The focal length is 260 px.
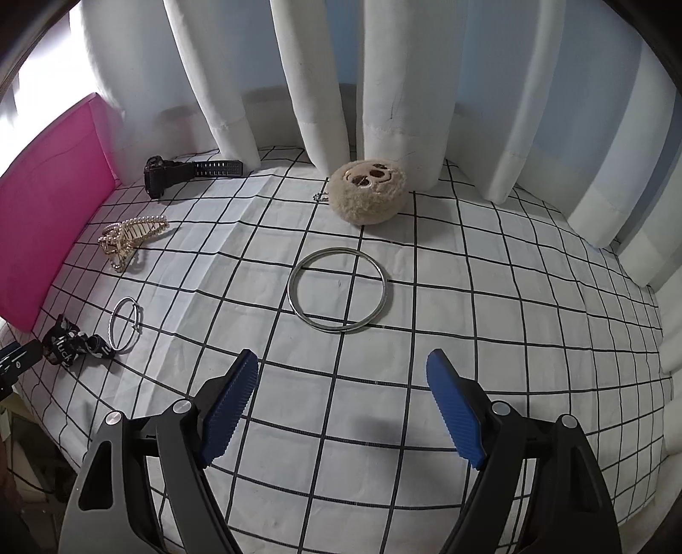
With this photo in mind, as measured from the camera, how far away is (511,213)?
245 mm

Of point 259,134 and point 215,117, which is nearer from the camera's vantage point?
point 215,117

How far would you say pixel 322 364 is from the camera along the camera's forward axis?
16.3 cm

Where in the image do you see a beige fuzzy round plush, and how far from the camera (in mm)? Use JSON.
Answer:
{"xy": [368, 192], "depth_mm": 194}

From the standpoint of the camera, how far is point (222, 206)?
0.248 metres

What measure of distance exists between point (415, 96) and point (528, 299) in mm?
198

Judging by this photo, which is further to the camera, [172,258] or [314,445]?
[172,258]

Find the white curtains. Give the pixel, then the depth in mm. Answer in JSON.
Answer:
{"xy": [383, 85], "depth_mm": 165}

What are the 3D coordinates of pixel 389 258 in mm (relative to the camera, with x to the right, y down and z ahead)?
(39, -26, 209)

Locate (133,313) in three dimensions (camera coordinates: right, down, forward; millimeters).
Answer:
(-188, 20, 181)

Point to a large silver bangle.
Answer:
[338,289]

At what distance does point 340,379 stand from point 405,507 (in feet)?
0.309

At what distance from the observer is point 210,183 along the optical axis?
277mm

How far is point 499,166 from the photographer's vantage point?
8.30 inches

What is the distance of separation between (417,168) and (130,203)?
15.24 inches

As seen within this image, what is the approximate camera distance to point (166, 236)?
9.00 inches

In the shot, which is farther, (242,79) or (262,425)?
(242,79)

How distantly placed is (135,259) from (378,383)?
0.872ft

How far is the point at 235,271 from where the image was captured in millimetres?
202

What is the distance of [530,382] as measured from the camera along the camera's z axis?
5.84 inches
